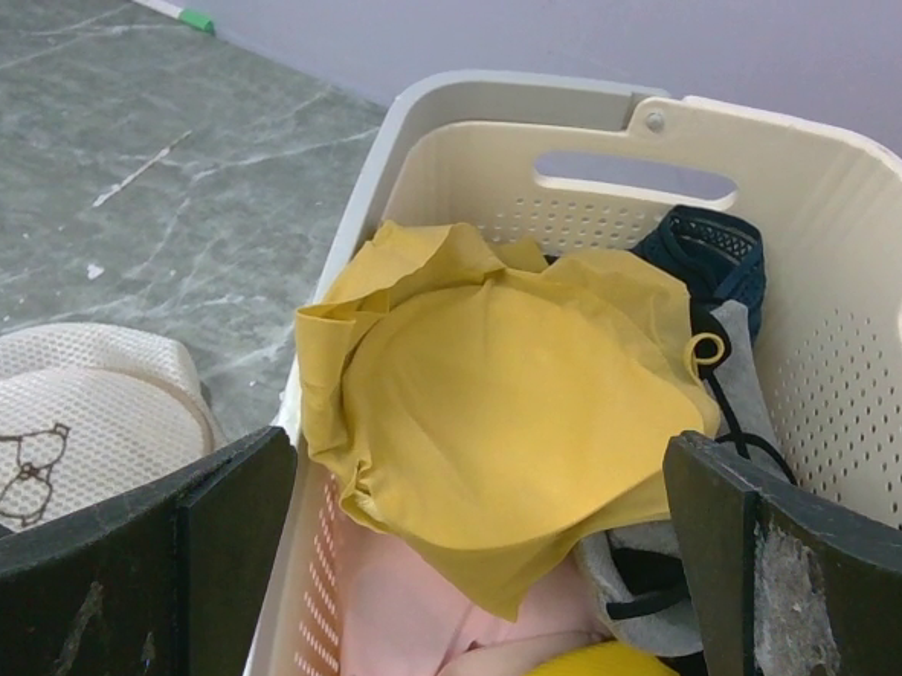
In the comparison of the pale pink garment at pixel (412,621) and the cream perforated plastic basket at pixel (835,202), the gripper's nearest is the pale pink garment.
